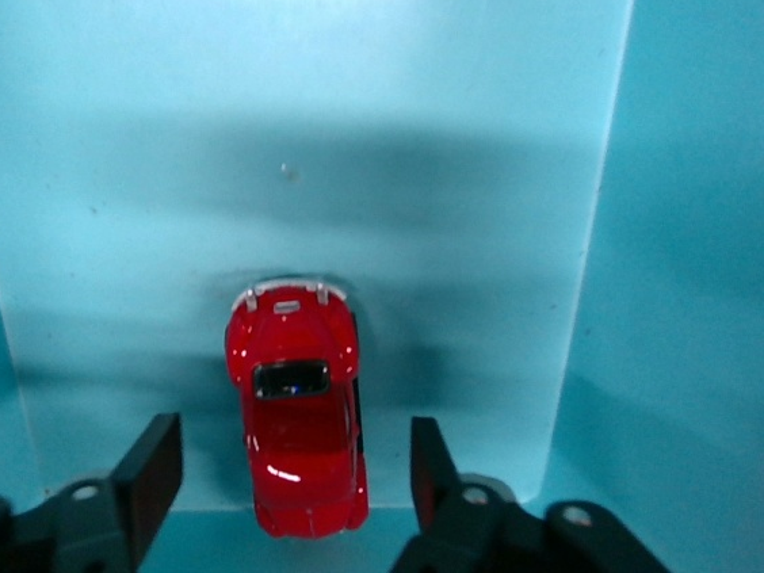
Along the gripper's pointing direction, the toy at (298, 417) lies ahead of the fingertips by 0.5 in.
